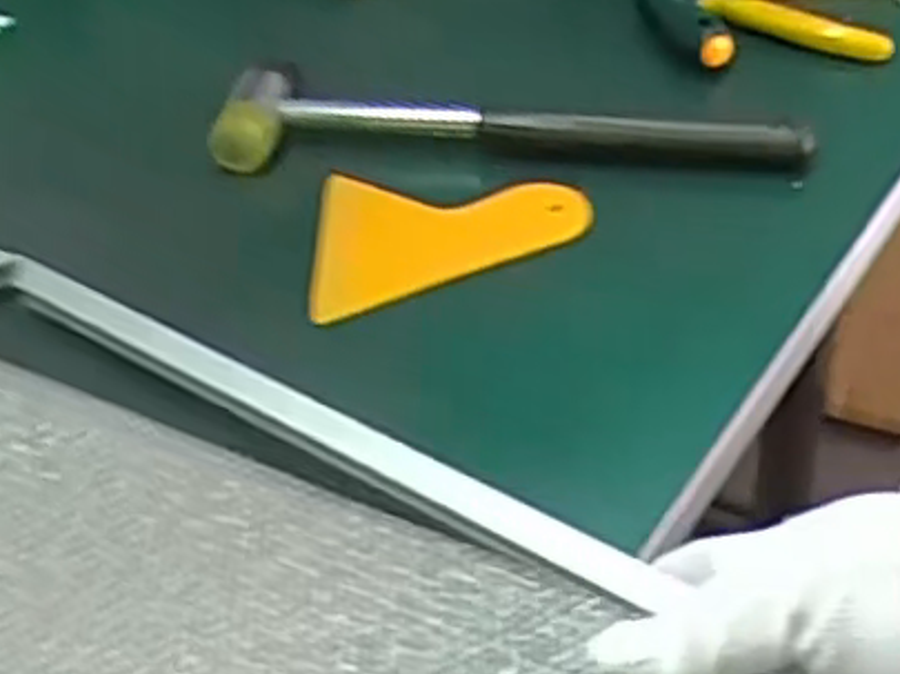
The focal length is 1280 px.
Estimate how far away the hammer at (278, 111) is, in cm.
51.8
